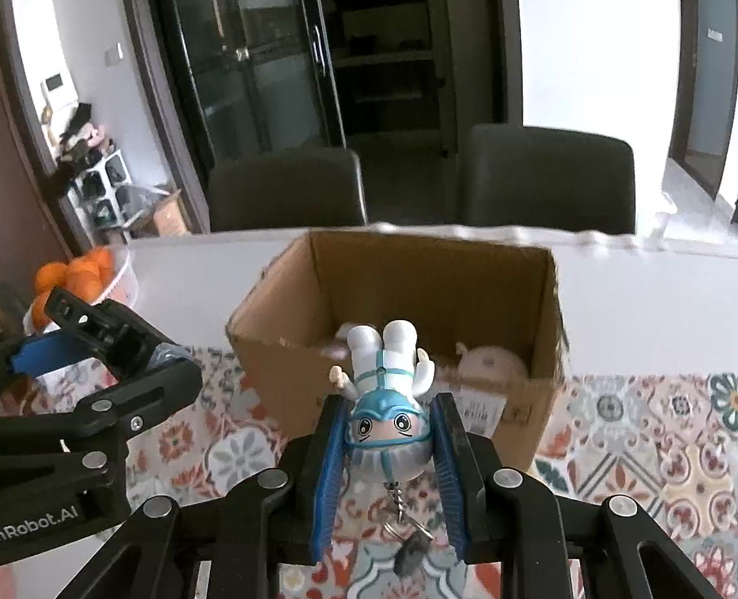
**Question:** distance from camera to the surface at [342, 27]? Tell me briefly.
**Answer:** It's about 1.45m away.

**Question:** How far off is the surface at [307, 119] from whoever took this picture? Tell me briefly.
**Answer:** The camera is 1.50m from the surface at [307, 119].

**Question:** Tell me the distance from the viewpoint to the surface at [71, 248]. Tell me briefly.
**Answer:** Somewhere near 1.71m.

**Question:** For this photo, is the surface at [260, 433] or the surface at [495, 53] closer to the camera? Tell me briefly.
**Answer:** The surface at [260, 433], it seems.

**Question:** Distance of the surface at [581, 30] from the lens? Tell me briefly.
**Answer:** I'd say 0.91m.

